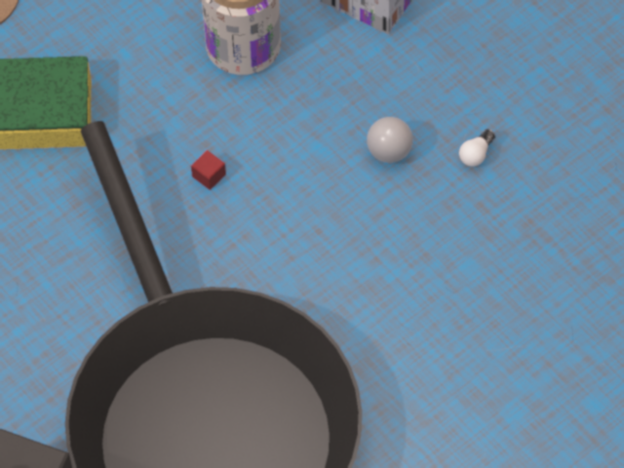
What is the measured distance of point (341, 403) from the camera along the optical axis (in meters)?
2.047

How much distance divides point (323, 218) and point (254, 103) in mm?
132

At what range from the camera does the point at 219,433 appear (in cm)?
205.8

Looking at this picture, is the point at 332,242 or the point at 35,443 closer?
the point at 35,443

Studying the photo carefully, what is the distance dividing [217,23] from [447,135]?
0.224m

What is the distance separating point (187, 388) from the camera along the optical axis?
6.820 feet

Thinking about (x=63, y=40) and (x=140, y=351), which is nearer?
(x=140, y=351)

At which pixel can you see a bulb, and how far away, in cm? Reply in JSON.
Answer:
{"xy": [476, 148], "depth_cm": 216.8}

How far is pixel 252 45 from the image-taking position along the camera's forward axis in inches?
86.21

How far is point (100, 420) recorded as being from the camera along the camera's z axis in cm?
206.0

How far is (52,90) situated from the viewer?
218.5cm

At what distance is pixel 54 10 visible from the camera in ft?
7.454

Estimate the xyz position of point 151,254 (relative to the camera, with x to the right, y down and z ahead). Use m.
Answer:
(-0.134, 0.017, 2.089)

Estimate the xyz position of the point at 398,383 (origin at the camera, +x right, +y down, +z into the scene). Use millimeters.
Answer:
(72, 124, 2083)

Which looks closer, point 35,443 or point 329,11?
point 35,443

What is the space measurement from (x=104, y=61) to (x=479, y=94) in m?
0.336

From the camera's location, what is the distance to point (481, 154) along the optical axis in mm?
2170

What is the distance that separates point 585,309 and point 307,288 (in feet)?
0.773
